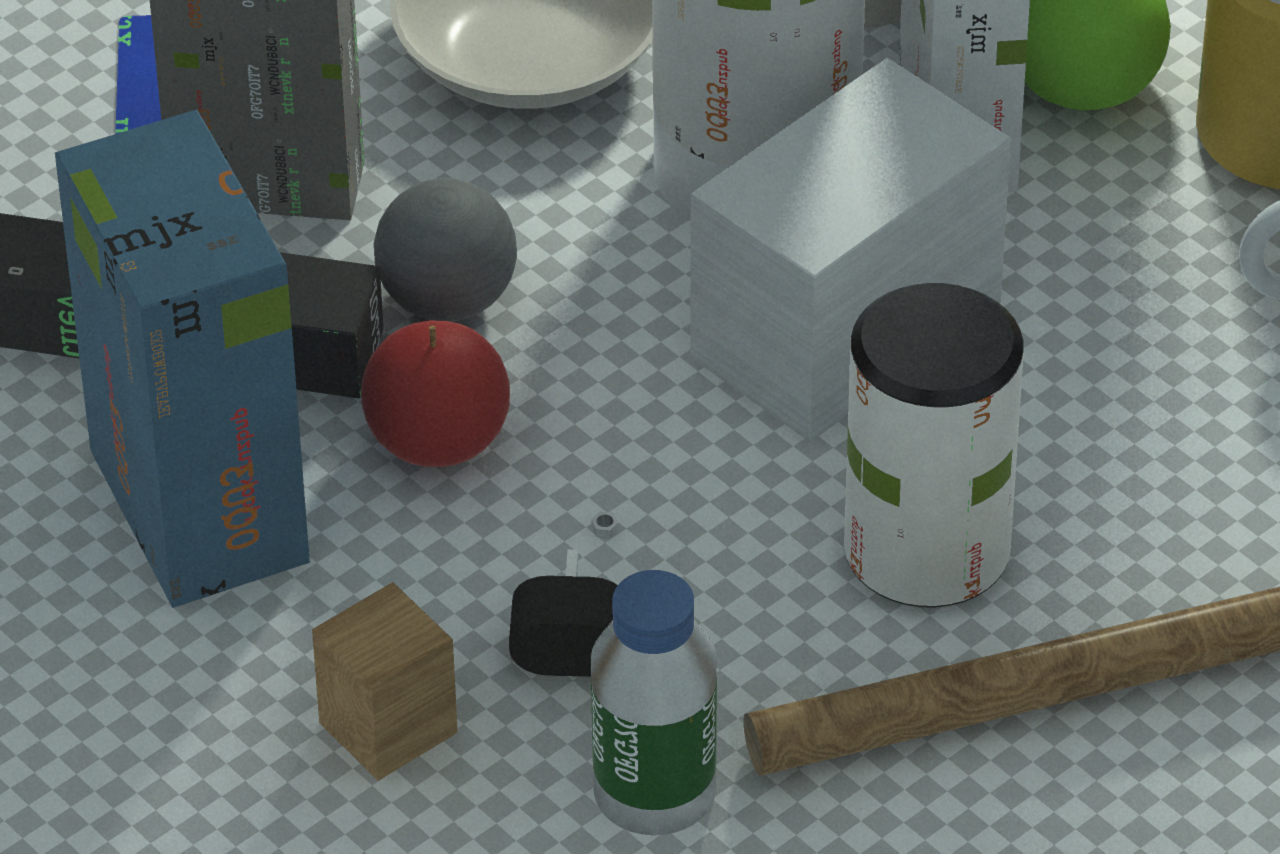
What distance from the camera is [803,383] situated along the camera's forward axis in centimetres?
208.5

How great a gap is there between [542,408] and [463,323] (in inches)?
2.35

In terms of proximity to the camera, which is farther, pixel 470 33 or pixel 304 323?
pixel 470 33

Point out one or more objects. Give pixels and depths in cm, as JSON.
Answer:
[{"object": "plug", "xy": [559, 621], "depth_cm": 199.6}, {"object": "bottle", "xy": [654, 708], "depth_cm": 191.1}]

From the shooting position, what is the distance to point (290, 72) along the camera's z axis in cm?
213.9

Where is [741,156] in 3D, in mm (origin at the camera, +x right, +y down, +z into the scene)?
(42, -112, 2156)

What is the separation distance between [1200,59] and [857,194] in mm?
260

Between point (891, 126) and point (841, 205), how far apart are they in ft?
0.167

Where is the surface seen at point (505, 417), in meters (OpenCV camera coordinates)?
(-0.054, -0.004, 2.087)

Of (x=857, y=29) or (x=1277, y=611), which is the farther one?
(x=857, y=29)

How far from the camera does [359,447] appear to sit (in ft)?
6.909

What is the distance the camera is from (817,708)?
1974mm

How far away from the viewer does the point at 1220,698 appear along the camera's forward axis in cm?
201.0

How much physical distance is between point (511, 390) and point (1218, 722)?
330 millimetres

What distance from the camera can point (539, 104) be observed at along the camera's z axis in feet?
7.270

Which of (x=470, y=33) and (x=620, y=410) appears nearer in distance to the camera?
(x=620, y=410)

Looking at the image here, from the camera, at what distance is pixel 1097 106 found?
222.1 centimetres

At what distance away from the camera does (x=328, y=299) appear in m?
2.111
